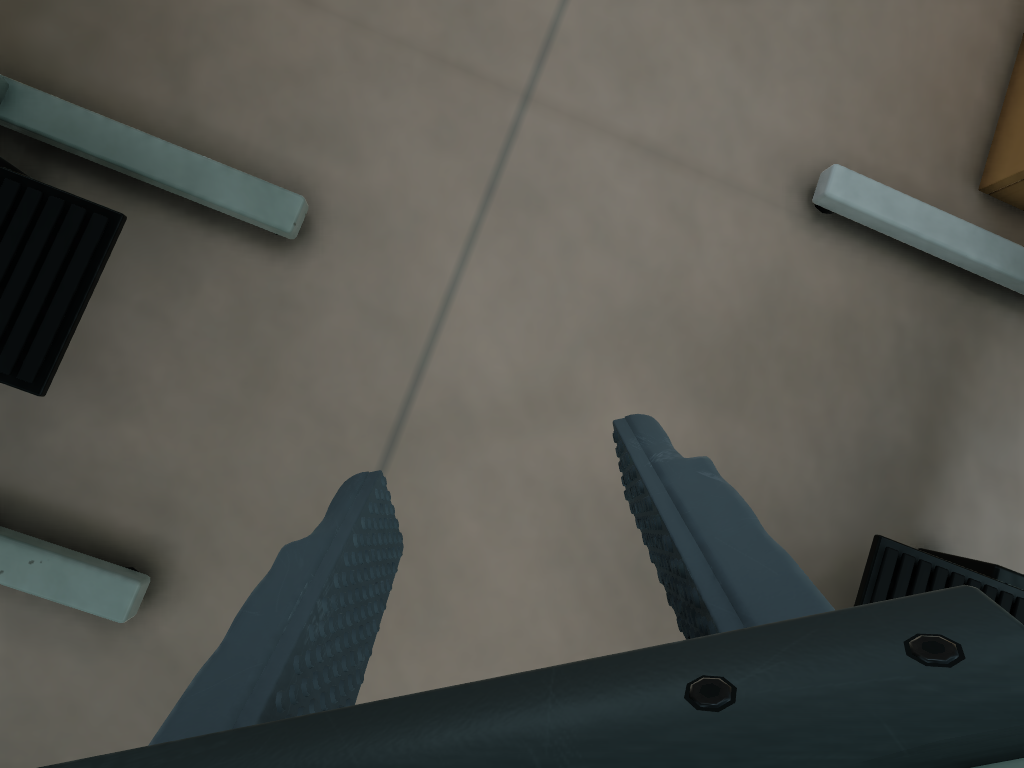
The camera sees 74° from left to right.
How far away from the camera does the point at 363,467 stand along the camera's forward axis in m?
0.848

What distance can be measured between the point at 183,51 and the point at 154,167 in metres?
0.183

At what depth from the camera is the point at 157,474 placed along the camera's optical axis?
0.813 m

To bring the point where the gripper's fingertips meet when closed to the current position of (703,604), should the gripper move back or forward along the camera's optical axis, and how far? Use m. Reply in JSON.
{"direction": "back", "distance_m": 0.088}

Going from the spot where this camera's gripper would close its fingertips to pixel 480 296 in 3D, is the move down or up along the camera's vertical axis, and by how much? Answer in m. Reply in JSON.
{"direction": "up", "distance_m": 0.142}

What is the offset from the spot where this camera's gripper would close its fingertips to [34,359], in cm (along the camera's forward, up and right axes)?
(47.5, 5.1, -46.4)

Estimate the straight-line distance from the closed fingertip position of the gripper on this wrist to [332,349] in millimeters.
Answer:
711

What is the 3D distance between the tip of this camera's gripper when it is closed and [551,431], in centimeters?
70.4

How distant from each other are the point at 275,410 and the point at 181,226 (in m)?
0.258

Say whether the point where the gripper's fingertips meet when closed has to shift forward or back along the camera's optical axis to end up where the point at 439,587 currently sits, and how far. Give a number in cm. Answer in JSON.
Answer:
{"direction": "forward", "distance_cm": 66.6}

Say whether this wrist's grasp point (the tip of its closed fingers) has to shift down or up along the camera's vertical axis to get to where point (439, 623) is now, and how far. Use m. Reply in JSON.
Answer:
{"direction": "down", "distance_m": 0.273}

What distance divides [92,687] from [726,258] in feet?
3.150

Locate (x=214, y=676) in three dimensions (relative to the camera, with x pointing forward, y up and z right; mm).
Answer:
(103, -45, -45)

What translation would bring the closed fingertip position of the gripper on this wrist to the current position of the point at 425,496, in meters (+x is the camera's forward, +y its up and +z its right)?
(0.672, -0.115, -0.108)

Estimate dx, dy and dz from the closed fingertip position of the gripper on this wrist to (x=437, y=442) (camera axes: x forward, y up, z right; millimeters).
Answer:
(680, -47, -94)

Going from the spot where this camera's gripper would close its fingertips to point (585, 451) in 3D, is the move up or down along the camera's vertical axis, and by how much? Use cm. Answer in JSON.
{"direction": "down", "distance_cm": 6.2}

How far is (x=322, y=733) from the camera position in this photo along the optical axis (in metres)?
0.070

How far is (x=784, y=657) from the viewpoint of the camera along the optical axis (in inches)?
2.57

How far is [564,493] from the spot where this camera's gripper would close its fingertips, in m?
0.710

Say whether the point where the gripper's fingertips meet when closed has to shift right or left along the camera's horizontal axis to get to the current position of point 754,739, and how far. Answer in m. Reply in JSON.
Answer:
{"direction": "right", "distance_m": 0.022}
